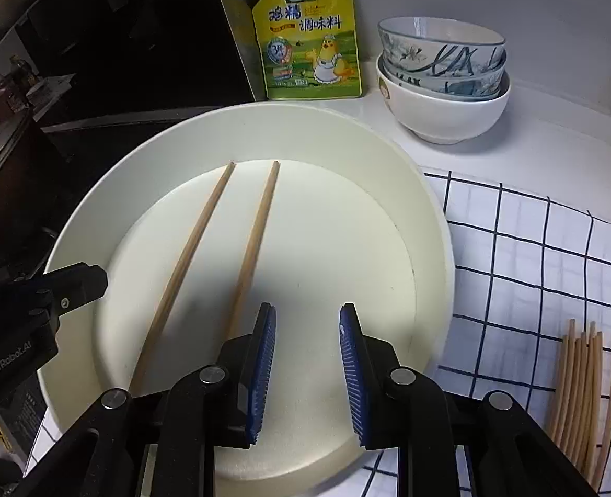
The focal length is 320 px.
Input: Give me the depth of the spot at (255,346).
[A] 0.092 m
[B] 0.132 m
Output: A
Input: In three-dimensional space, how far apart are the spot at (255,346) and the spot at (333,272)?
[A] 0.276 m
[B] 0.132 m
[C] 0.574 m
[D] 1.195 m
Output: B
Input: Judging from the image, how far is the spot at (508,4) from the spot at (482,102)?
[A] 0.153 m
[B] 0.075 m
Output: A
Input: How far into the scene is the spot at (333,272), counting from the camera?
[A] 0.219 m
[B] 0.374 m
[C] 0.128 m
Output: A
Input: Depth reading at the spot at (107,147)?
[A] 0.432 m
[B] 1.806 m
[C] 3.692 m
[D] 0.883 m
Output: A
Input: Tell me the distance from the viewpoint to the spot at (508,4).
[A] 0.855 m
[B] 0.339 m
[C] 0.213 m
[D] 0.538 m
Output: C
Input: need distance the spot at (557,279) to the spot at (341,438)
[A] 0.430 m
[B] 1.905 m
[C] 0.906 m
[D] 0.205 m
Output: D
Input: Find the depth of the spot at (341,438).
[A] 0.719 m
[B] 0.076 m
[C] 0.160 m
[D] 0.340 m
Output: C
